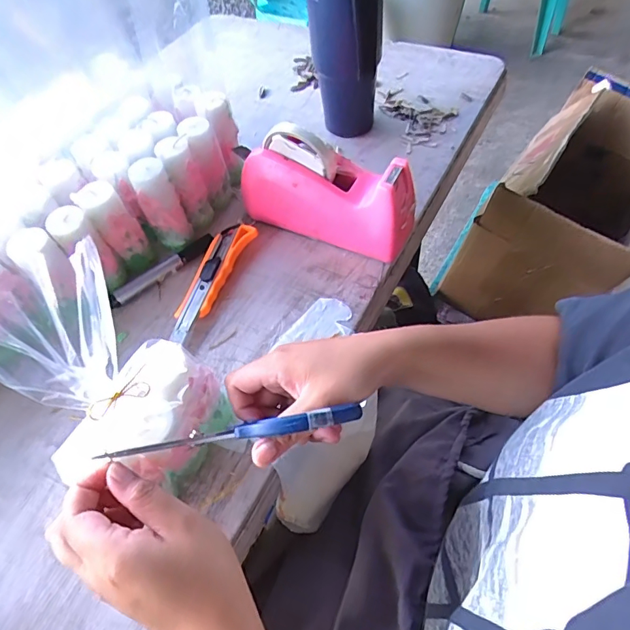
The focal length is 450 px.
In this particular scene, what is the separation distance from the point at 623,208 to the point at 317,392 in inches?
42.49

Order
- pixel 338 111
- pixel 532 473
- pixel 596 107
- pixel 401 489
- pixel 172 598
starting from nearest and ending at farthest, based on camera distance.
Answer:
pixel 172 598
pixel 532 473
pixel 401 489
pixel 338 111
pixel 596 107

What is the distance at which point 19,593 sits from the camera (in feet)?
1.150

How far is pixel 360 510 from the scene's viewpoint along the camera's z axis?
55.6 cm

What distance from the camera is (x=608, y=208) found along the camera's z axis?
1.054 meters

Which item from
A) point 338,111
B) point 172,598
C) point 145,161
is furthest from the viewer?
point 338,111

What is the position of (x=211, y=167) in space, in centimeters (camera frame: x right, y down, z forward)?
(-12.1, -17.1, 52.5)

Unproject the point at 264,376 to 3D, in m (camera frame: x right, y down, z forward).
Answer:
(-0.035, 0.042, 0.314)

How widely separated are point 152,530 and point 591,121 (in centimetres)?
107.4

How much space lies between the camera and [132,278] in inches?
20.73

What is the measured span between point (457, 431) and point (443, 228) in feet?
3.501

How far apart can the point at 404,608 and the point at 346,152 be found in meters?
0.536

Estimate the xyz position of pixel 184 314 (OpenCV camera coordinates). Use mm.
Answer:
(-135, 0, 468)

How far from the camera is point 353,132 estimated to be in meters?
0.638

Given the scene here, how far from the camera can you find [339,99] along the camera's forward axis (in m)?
0.586

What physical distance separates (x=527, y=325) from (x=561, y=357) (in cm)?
4.2

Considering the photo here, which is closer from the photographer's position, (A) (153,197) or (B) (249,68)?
(A) (153,197)

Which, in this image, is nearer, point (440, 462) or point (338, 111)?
point (440, 462)

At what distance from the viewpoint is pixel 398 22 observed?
1775 millimetres

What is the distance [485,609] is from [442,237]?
1.344m

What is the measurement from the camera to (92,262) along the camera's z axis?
29.3 centimetres

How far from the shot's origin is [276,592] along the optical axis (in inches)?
21.12
